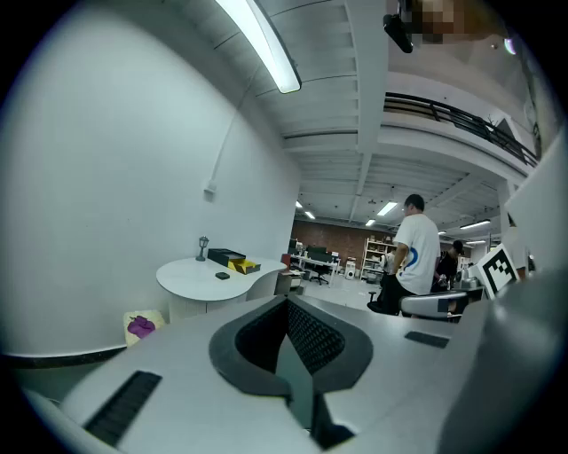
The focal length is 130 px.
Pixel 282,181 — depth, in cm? 217.2cm
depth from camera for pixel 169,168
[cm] 66.6cm
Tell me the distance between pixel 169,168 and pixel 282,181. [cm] 172.0cm
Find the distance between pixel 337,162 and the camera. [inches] 93.0in
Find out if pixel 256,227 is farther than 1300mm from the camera yes
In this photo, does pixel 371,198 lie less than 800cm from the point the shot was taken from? yes
